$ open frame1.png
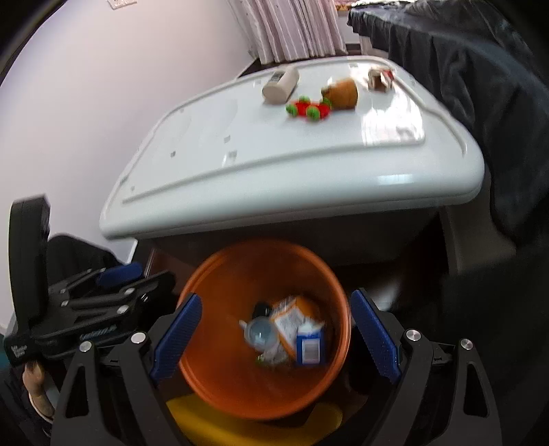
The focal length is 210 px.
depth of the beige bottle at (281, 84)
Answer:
11.2 inches
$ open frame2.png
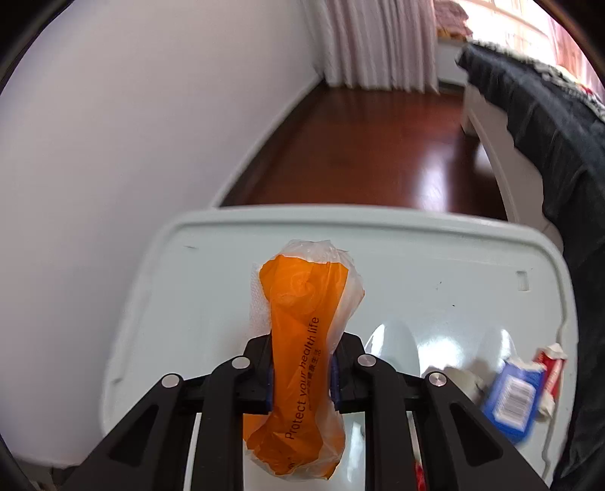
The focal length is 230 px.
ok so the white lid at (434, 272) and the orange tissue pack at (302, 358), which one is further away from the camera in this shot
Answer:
the white lid
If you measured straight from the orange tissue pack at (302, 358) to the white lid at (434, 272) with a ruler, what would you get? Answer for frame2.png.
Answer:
7.8 inches
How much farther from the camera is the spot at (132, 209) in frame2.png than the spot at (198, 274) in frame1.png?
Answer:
7.3 inches
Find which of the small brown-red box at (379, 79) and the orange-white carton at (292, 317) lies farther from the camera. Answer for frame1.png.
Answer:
the orange-white carton
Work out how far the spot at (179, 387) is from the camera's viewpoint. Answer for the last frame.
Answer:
2.4 inches
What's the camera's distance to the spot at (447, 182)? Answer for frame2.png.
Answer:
29.7 inches
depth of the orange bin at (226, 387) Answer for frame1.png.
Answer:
9.9 inches
